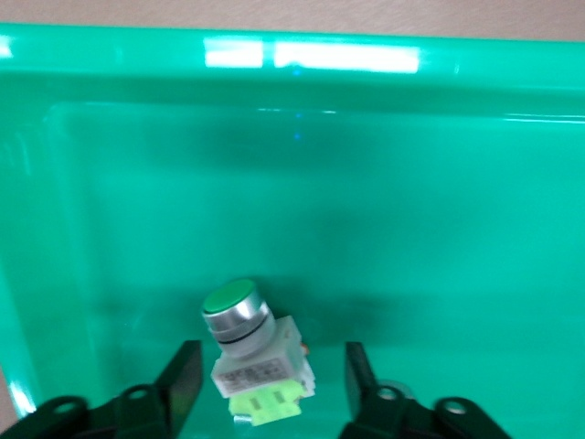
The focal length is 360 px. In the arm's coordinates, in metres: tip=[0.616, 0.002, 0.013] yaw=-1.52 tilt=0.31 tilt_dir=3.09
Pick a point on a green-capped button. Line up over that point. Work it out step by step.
Green-capped button: pixel (246, 342)
Spot straight below the gripper: (273, 357)
Offset right in the picture ≈ -0.010 m
Offset up in the picture ≈ 0.017 m
Picture right, in the arm's axes = (cos(yaw), sin(yaw)) = (cos(-1.52), sin(-1.52)) = (0.051, -0.999)
Picture up, in the arm's axes = (-sin(yaw), cos(yaw)) = (0.999, 0.051)
Move = offset right · picture right + offset up · picture up = -0.010 · (0.051, -0.999) + 0.017 · (0.999, 0.051) = (0.016, 0.011) m
Goal = tip + move = (0.616, 0.002) + (0.016, 0.011) = (0.632, 0.013) m
Length of the move = √(0.016² + 0.011²) = 0.019 m
Lined up before moving (within 0.02 m)? 0.019 < 0.02, so yes
